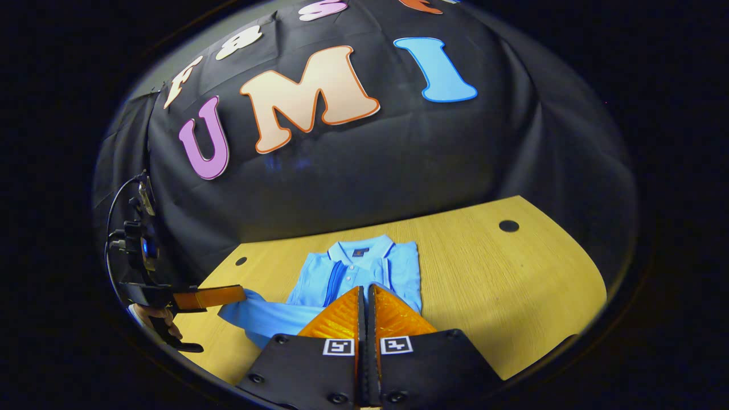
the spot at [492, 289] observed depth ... 21.8 centimetres
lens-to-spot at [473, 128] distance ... 38.3 centimetres
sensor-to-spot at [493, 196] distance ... 48.1 centimetres
